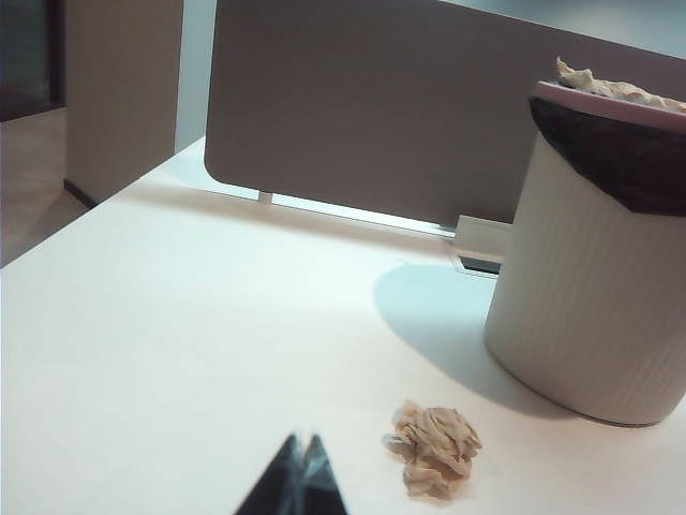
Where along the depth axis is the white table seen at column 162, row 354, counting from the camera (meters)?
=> 0.400 m
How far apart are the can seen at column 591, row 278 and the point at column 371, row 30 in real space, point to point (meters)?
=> 0.481 m
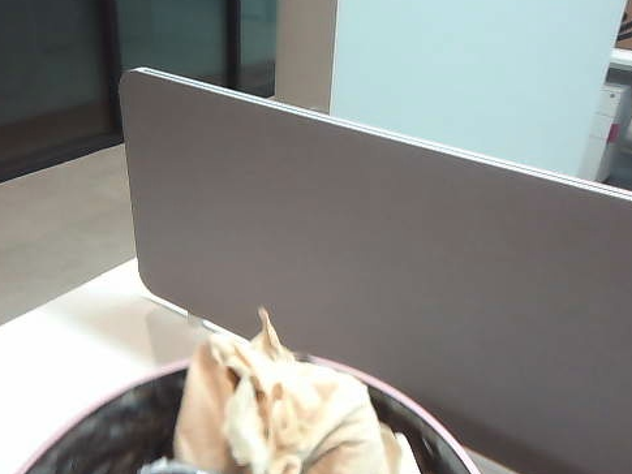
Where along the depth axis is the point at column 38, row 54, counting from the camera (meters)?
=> 3.065 m
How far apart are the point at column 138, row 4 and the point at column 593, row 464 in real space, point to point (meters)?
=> 3.542 m
